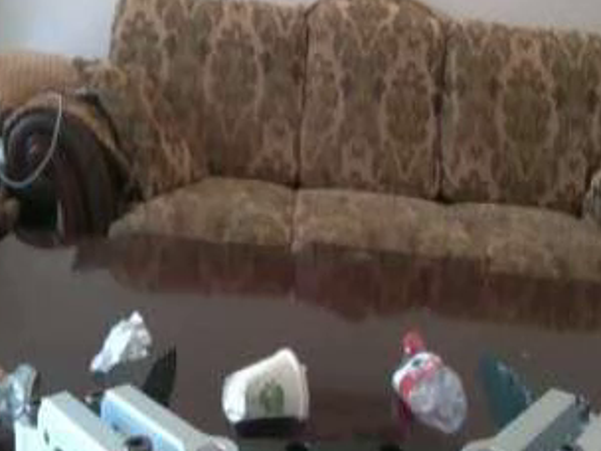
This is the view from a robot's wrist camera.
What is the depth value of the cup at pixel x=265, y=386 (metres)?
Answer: Around 0.82 m.
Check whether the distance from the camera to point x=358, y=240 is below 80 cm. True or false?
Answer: False
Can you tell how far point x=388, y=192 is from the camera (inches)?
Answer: 93 in, roughly.
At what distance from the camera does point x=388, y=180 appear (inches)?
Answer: Close to 93 in.
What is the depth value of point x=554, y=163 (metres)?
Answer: 2.34 m or so.
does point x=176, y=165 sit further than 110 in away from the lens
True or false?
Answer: False
